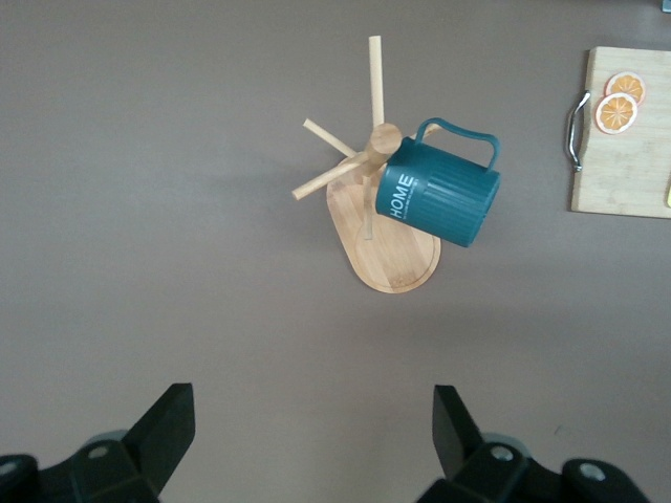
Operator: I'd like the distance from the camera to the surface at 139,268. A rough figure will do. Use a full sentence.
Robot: The surface at 139,268 is at a depth of 24in.
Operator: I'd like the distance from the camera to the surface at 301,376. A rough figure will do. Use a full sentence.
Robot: The surface at 301,376 is at a depth of 25in.
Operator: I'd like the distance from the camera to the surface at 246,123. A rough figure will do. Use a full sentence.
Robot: The surface at 246,123 is at a depth of 24in.
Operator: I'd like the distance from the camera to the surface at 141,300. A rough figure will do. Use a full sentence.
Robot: The surface at 141,300 is at a depth of 24in.
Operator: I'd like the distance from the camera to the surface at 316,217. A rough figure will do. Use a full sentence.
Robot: The surface at 316,217 is at a depth of 24in.
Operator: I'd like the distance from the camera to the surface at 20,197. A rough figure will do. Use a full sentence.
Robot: The surface at 20,197 is at a depth of 24in.
